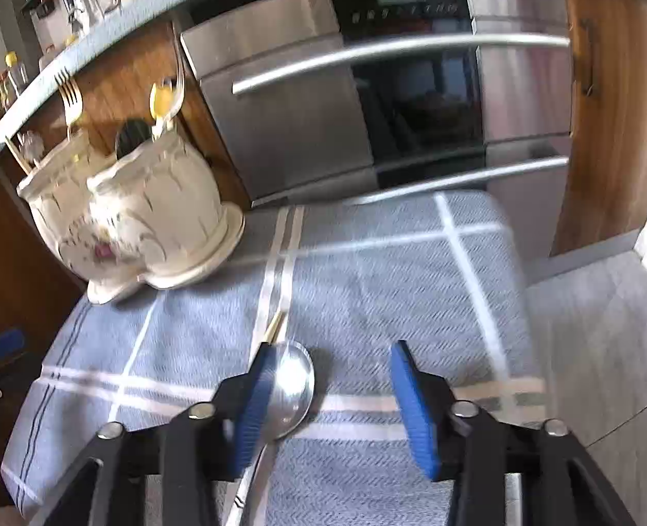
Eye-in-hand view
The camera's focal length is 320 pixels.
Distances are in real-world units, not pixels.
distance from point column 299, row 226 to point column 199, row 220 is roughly 8.2 cm
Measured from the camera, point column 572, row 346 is 55.5 cm away.
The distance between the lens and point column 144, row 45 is 30.2 cm.
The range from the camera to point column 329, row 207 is 26.6 cm.
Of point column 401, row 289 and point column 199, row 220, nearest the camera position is point column 401, row 289.
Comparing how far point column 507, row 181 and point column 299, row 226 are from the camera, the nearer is point column 299, row 226.
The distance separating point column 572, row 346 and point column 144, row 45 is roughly 99.3 cm.
